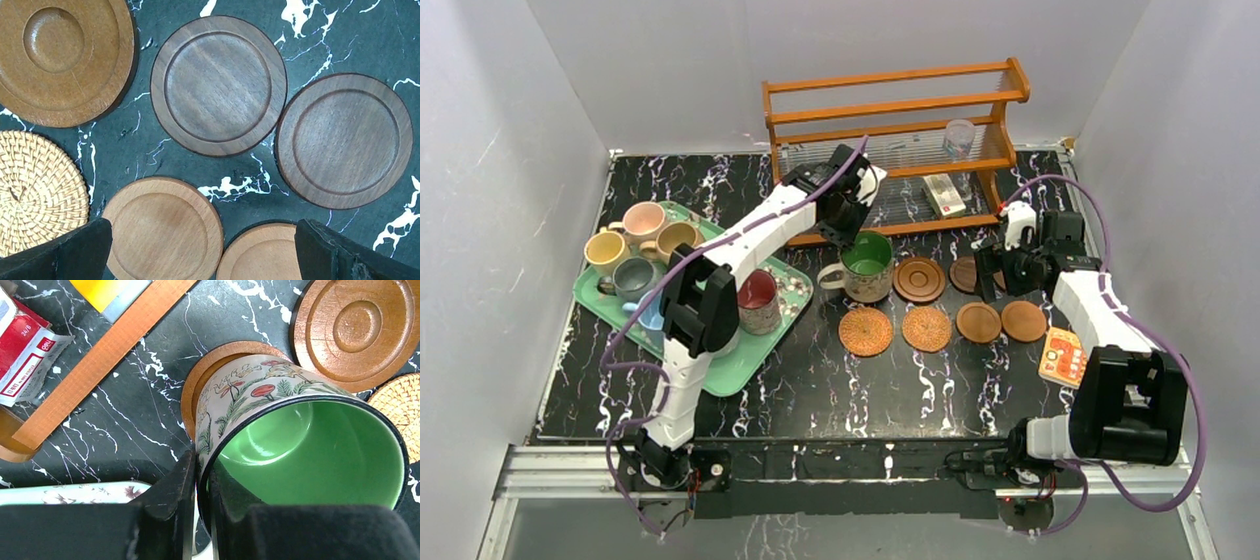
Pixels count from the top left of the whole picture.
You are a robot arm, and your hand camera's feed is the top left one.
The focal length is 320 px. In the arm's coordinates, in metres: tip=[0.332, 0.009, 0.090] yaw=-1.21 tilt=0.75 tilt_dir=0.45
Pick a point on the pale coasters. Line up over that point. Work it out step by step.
Pale coasters: pixel (163, 237)
Spot straight below the gripper: (213, 198)
Error right in the image ≈ -0.035 m
Error up in the image ≈ -0.027 m
Image right, in the arm's axes = (cos(yaw), sin(yaw)) = (cos(-1.21), sin(-1.21)) = (0.353, -0.936)
Image up, in the arm's axes = (-sin(yaw), cos(yaw)) = (0.936, 0.353)
Move = error right * image right + error up * image up = -0.035 * (0.353, -0.936) + (-0.027) * (0.936, 0.353) = (-0.038, 0.023) m
Goal = tip + move = (0.332, 0.009) + (-0.038, 0.023) = (0.294, 0.032) m
Distance to move = sqrt((-0.038)^2 + 0.023^2) = 0.044 m
Lined up before the move (within 0.02 m)? 0.044 >= 0.02, so no
